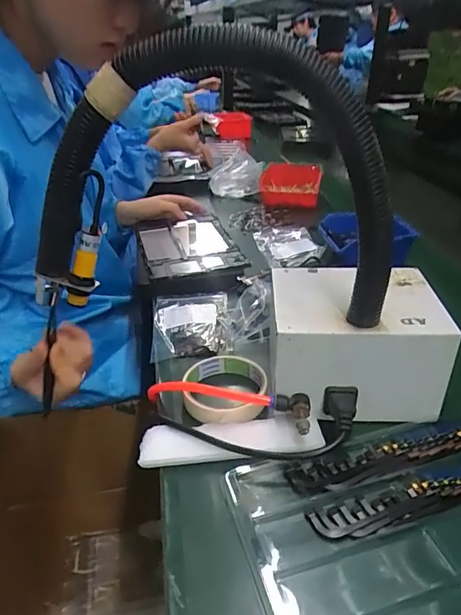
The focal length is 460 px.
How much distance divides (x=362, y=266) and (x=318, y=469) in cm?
17.3

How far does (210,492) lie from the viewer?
14.75 inches

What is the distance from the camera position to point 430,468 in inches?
15.20

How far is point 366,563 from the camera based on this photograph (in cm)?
32.1

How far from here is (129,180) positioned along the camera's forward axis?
102.4 centimetres

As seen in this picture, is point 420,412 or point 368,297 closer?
point 368,297

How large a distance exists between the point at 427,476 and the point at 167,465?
217 millimetres

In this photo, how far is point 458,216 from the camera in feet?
5.984

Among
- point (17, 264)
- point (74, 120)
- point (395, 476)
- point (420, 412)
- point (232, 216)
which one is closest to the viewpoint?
point (74, 120)

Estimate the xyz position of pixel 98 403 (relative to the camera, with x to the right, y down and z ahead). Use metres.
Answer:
(-0.203, 0.148, 0.707)

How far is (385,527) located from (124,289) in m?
0.568

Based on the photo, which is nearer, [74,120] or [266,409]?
[74,120]

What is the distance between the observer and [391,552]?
0.327 metres

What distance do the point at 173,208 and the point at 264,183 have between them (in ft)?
0.886

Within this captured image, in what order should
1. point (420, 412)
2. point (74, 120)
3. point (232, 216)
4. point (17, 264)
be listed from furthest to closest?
point (232, 216) → point (17, 264) → point (420, 412) → point (74, 120)

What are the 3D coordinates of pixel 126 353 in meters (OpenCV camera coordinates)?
(-0.177, 0.078, 0.783)

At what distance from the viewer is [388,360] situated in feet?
1.319

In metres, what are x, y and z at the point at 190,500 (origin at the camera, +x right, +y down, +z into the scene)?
(-0.033, 0.157, 0.372)

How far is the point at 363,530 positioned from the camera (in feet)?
1.114

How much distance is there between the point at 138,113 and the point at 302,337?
1.750 metres

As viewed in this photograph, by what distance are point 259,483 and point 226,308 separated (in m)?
0.280

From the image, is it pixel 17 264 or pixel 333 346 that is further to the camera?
pixel 17 264

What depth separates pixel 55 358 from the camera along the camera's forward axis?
43.8 cm
